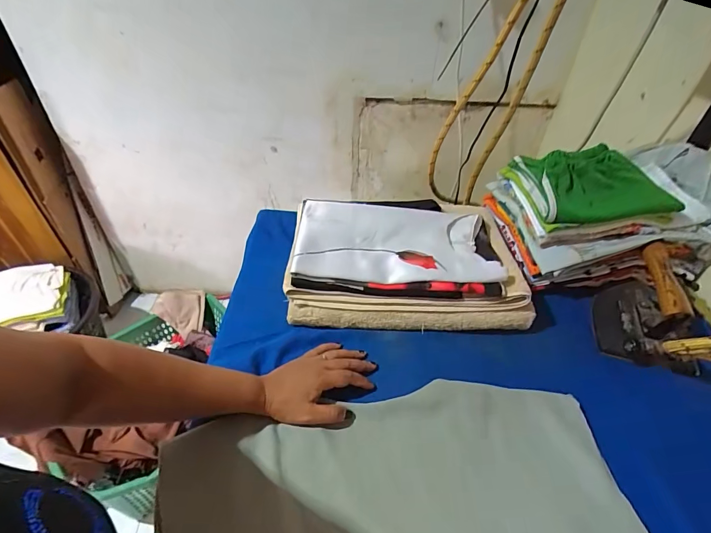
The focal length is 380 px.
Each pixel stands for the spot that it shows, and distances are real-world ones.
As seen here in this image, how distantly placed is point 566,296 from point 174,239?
151.5cm

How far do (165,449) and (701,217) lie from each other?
89.5cm

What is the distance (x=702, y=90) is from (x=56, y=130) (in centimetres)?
187.8

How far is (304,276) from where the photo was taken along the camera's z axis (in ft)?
1.862

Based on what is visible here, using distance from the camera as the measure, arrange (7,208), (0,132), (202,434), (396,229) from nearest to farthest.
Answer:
(202,434) < (396,229) < (0,132) < (7,208)

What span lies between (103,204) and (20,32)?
23.85 inches

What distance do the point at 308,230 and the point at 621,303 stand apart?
533mm

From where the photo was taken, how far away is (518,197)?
2.271ft

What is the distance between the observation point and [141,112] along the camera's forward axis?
1.366 metres

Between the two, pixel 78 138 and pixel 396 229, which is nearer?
pixel 396 229

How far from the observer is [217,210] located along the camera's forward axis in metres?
1.607

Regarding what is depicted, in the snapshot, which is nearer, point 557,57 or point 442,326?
point 442,326

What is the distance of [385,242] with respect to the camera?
643 mm

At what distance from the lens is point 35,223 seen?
56.47 inches

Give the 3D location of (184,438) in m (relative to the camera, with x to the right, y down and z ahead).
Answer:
(-0.197, 0.198, 0.439)

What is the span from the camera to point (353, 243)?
635 millimetres

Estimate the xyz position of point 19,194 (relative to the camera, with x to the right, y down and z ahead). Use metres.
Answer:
(-1.195, -0.255, 1.356)

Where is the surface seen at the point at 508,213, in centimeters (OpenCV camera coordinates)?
(29.0, -10.0, 72.2)

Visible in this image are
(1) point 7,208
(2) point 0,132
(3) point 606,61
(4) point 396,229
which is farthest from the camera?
(1) point 7,208

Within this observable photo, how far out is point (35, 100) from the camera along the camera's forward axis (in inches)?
52.36

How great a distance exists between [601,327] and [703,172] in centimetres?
34.7

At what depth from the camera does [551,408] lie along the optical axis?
467 millimetres

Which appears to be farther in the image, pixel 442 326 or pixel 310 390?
pixel 442 326
